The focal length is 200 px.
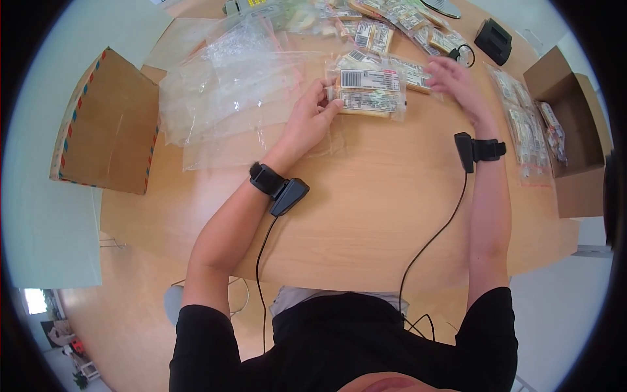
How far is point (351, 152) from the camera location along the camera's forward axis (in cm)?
35.5

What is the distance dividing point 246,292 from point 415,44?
1388mm

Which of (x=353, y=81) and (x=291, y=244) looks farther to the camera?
(x=291, y=244)

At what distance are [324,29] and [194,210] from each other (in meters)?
0.54

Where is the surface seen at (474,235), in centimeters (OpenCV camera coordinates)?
(30.9, 6.8, 28.5)

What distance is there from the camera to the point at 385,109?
31.8 cm

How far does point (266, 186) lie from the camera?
0.30 m

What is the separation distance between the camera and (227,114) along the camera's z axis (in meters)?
0.37

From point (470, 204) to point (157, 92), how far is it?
738 millimetres

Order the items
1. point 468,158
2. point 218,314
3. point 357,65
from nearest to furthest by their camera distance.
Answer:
point 218,314
point 468,158
point 357,65

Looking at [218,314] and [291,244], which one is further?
[291,244]

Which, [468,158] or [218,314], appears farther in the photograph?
[468,158]

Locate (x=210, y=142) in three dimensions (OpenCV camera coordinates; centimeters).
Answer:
(-20.6, -11.7, 36.8)

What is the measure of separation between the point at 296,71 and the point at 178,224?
0.44 meters

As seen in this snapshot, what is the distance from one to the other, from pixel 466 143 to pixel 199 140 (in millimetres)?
505

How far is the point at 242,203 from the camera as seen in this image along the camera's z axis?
0.992ft

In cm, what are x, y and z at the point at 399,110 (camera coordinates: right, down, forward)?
(16.4, -16.6, 32.2)

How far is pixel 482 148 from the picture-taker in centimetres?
23.8

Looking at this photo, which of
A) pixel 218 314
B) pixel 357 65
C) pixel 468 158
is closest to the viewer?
pixel 218 314

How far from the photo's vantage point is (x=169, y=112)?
0.34 metres

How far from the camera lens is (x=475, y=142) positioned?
24.9cm

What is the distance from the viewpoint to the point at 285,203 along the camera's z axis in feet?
1.05

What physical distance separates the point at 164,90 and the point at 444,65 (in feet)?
2.07
